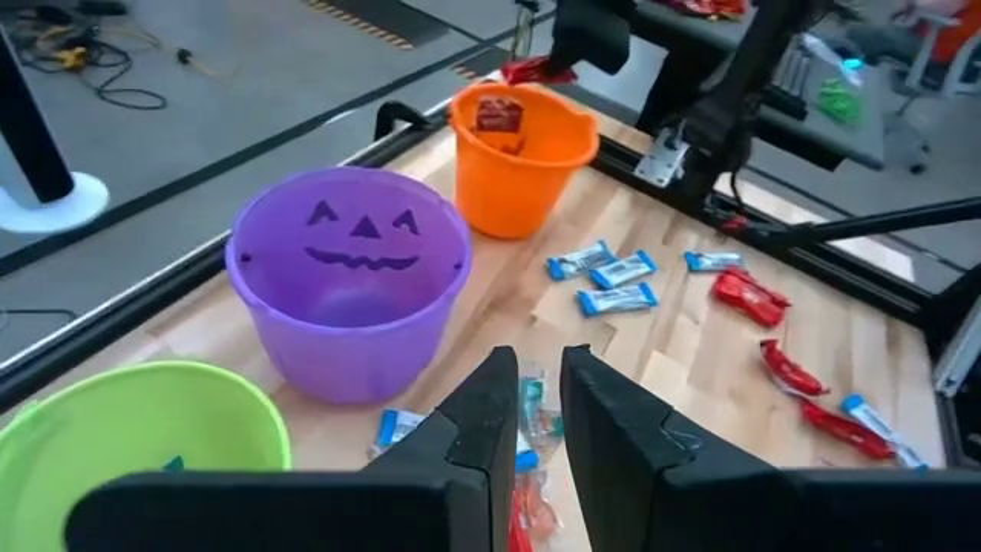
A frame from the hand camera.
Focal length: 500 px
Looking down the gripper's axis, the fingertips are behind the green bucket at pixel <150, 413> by 16 centimeters.
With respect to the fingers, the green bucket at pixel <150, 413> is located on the left.
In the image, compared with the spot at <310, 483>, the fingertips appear higher.
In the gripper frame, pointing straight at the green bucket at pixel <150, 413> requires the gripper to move down.
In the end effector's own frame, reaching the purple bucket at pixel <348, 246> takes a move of 15 centimeters to the left, 7 centimeters down and 36 centimeters forward.
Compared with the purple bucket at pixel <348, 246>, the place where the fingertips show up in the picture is lower.
